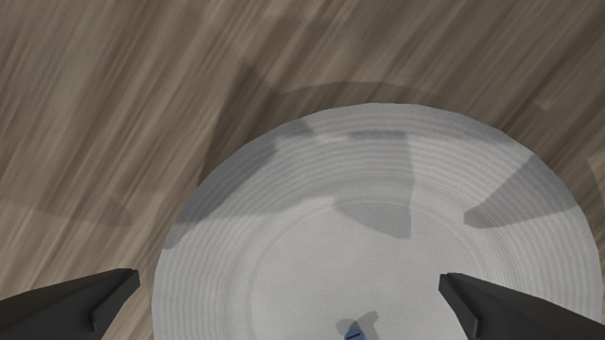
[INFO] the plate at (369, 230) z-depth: 120 millimetres
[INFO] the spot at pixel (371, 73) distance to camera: 112 millimetres
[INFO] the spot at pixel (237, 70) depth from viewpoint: 112 millimetres
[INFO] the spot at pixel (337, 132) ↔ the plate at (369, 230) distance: 46 millimetres
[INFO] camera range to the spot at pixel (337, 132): 103 millimetres
